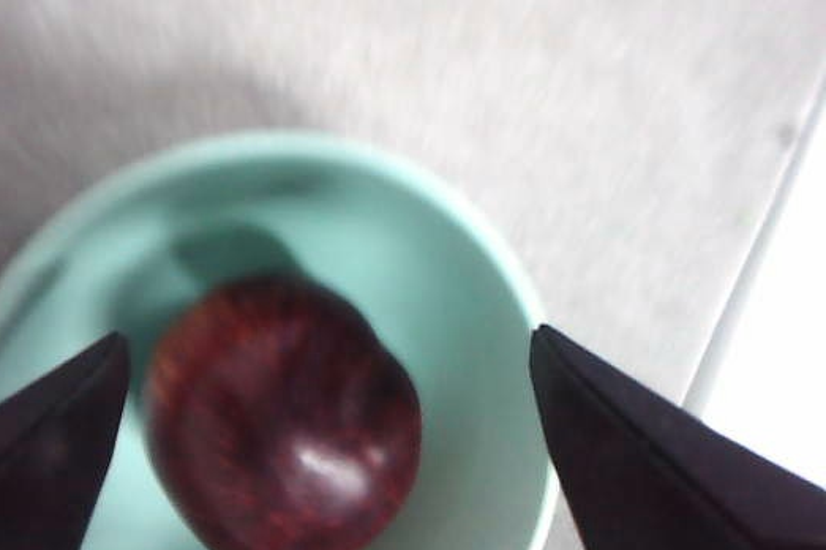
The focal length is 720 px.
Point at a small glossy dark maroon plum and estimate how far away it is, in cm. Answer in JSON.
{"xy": [286, 421], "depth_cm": 14.6}
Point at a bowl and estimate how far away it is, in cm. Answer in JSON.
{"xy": [206, 214], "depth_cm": 18.4}
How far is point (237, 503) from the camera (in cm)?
14.6
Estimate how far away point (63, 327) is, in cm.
17.8
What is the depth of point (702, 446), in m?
0.08
